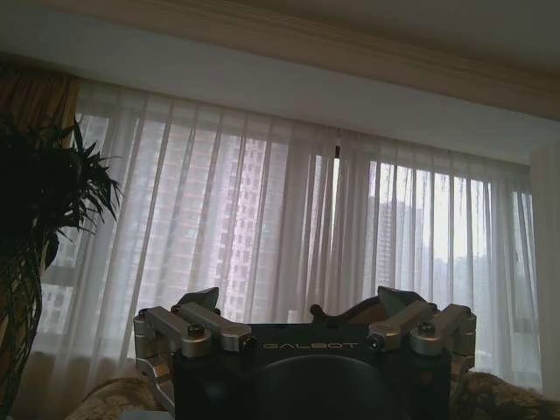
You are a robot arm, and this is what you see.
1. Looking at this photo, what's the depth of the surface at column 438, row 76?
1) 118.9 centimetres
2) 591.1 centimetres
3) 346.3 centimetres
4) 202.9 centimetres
4)
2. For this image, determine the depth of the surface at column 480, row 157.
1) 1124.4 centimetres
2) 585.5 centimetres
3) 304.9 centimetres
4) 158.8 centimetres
3)
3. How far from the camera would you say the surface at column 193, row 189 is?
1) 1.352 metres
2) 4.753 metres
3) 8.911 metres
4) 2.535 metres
4)
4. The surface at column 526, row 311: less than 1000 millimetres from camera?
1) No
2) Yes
1)
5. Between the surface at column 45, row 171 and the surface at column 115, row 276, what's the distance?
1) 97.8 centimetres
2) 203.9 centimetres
1)
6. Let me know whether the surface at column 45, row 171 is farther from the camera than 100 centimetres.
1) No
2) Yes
2)
